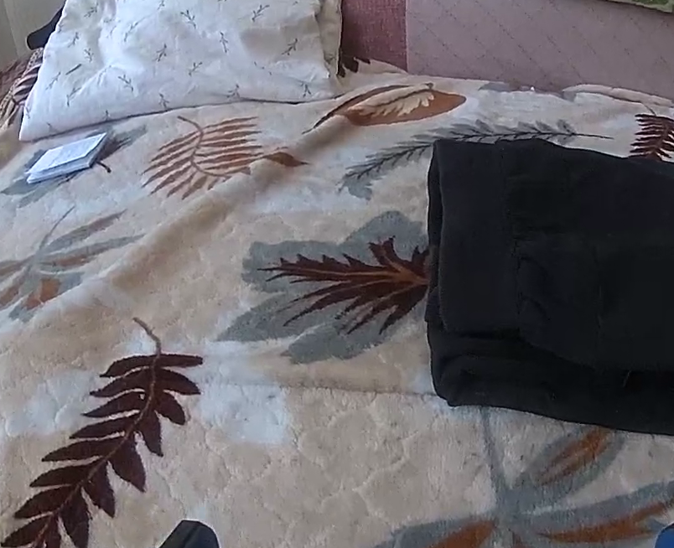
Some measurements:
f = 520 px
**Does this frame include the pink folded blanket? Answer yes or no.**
no

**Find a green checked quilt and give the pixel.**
not visible

**What's the depth of the leaf blanket located at [272, 479] in this frame? A rough figure will do.**
about 21 centimetres

**Estimate the distance from the camera to pixel [420, 158]. A rough figure will do.**
about 42 centimetres

**In this photo, does pixel [151, 206] lie less than 70 centimetres from the point the shot was taken from? Answer yes or no.**
yes

